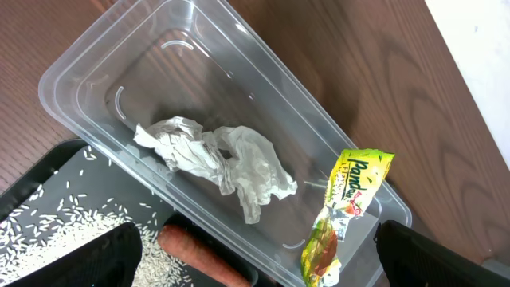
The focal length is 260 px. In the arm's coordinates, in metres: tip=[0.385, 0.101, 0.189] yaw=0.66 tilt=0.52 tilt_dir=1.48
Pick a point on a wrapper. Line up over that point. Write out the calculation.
Wrapper: pixel (362, 167)
Where the gripper would land: (193, 164)
Error right in the image: about 0.139 m
Error up in the image: about 0.003 m
Image right, in the arm's axes = (cos(yaw), sin(yaw)) = (cos(0.66), sin(0.66)) = (0.790, 0.613)
Image up, in the arm's axes = (-sin(yaw), cos(yaw)) = (-0.613, 0.790)
Move = error right * image right + error up * image up = 0.139 * (0.790, 0.613) + 0.003 * (-0.613, 0.790) = (0.108, 0.088) m
Target = tip + move = (0.385, 0.101) + (0.108, 0.088) = (0.493, 0.189) m
Distance to move = sqrt(0.108^2 + 0.088^2) = 0.139 m
Lined up before the move (within 0.02 m)? 0.139 >= 0.02, so no
